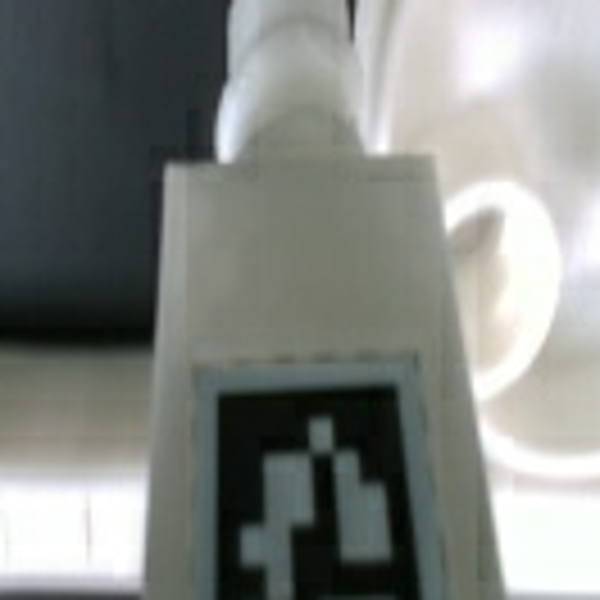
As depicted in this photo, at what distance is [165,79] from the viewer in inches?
6.86

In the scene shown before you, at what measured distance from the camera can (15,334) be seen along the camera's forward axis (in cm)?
19.2

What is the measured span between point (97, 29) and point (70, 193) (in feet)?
0.086

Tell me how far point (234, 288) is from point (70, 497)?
11.2cm

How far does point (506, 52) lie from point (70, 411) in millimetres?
121

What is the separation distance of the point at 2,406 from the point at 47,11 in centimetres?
6.1

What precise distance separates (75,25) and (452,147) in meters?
0.090

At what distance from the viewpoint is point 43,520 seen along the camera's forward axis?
0.177 metres

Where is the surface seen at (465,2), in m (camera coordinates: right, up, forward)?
(0.037, 0.038, 0.165)

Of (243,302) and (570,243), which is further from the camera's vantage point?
(570,243)

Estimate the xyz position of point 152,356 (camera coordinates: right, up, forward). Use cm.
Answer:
(-4.1, -0.9, 19.8)

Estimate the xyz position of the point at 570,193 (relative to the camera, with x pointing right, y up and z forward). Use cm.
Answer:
(6.7, 1.5, 18.3)

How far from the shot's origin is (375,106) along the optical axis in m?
0.154

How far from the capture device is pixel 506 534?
186 millimetres

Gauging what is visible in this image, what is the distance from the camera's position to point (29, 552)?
0.179 metres

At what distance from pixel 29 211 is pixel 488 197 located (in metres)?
0.113

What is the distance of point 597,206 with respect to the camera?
0.604 feet

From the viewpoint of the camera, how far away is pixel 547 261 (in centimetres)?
16.2

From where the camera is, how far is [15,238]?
7.25 inches

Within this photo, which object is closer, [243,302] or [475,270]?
[243,302]

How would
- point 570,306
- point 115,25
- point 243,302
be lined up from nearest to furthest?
1. point 243,302
2. point 115,25
3. point 570,306

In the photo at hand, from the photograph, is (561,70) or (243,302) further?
(561,70)

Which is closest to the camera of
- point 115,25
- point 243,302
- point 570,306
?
point 243,302
